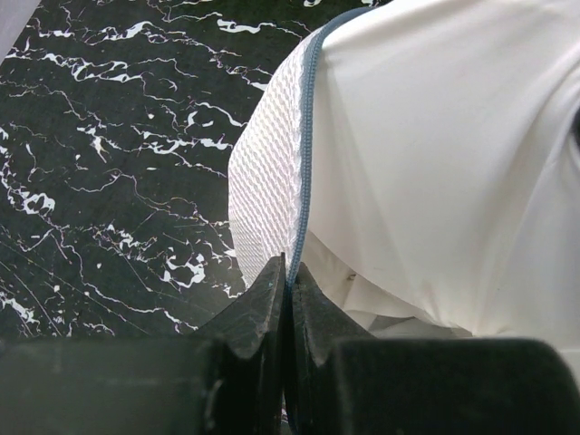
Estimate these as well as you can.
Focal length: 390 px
the point at (195, 32) depth from viewpoint (centimetres)	41.2
closest to lens, the point at (303, 34) or the point at (9, 38)	point at (303, 34)
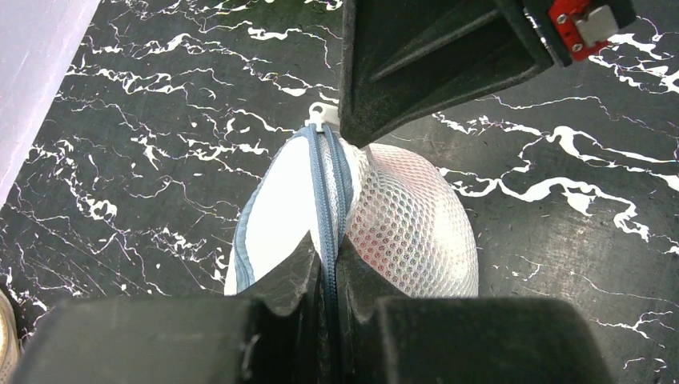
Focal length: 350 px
the point at (303, 272) depth from viewpoint (centimetres)	9.5
closest to lens, the point at (110, 216) or the point at (505, 150)	point at (505, 150)
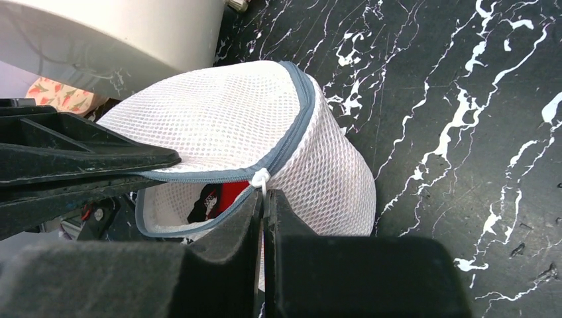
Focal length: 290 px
the point at (107, 174) depth from viewpoint (centimetres)	13.7
closest to lens, the point at (305, 24) or the point at (486, 232)	point at (486, 232)
